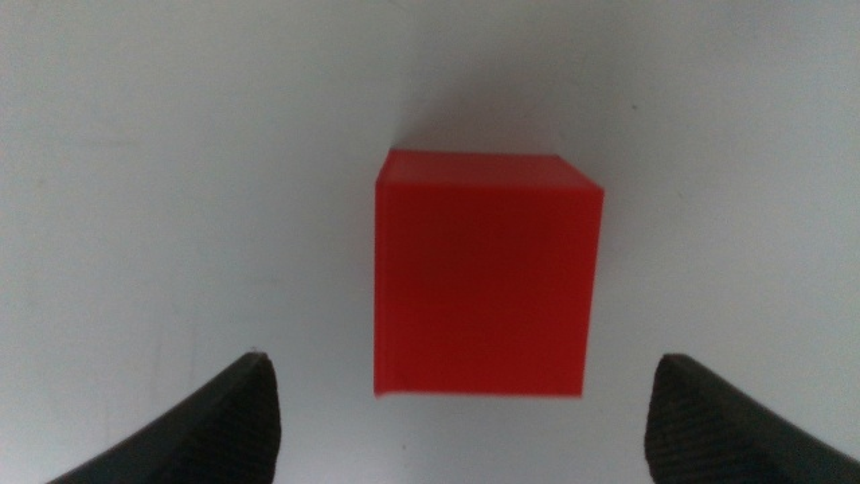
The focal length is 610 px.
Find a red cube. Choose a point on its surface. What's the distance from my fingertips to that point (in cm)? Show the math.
Where the fingertips would meet: pixel (464, 402), depth ~ 11.9 cm
Red cube: pixel (485, 274), depth ~ 13.8 cm
Forward = object depth - fingertip depth = 13.8 - 11.9 = 1.9 cm
Right of the fingertips ~ 0.6 cm
Down from the fingertips ~ -2.4 cm
Total distance = sqrt(forward**2 + right**2 + down**2) = sqrt(1.9**2 + 0.6**2 + (-2.4)**2) = 3.1 cm
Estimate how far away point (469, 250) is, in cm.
13.6
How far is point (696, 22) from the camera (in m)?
0.164
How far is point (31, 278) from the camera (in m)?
0.181
